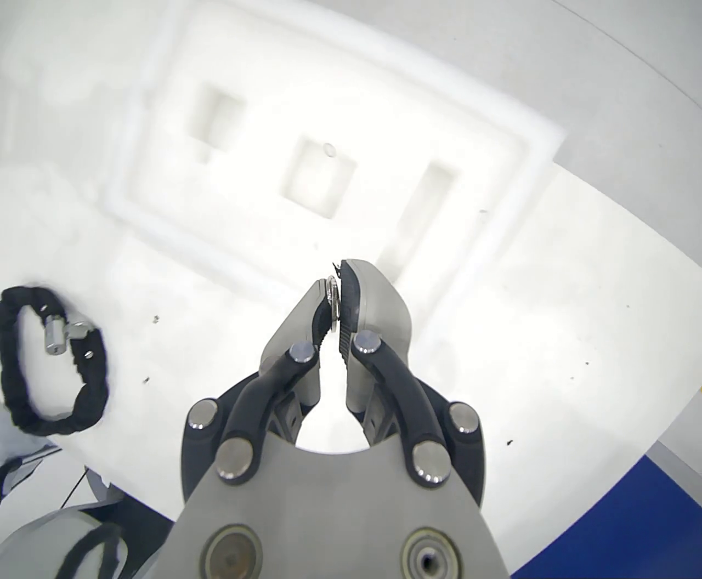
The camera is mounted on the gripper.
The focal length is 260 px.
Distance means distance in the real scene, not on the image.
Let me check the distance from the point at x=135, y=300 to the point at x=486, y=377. 372 mm
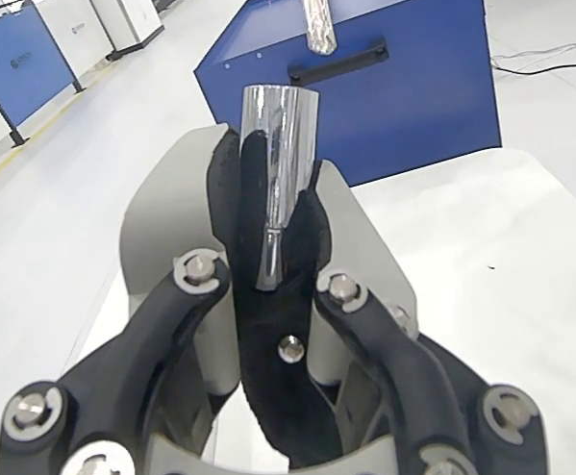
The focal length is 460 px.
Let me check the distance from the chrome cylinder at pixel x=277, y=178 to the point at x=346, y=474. 67 mm
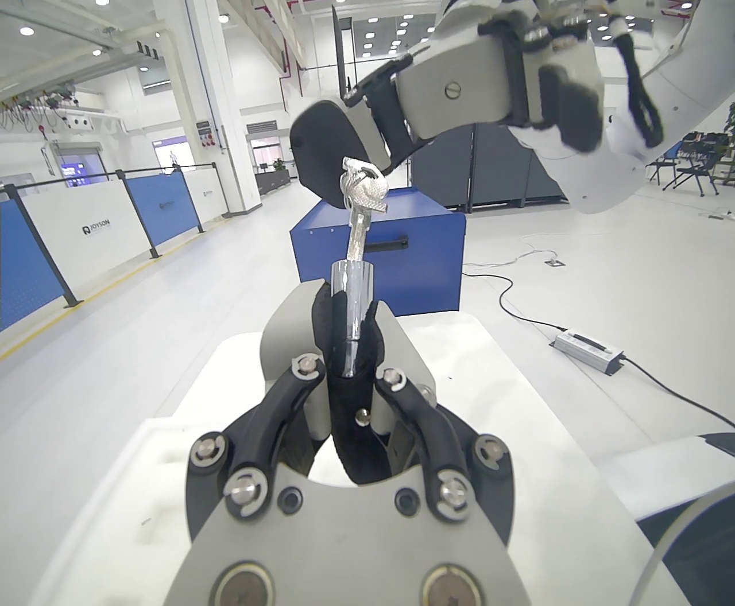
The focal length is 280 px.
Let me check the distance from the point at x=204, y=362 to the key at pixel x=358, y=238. 1739 mm
